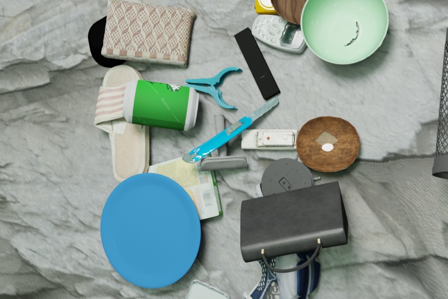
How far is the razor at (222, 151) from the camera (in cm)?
97.4
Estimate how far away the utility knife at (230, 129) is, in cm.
94.6
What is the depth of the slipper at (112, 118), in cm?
104.7
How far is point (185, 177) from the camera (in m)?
0.993
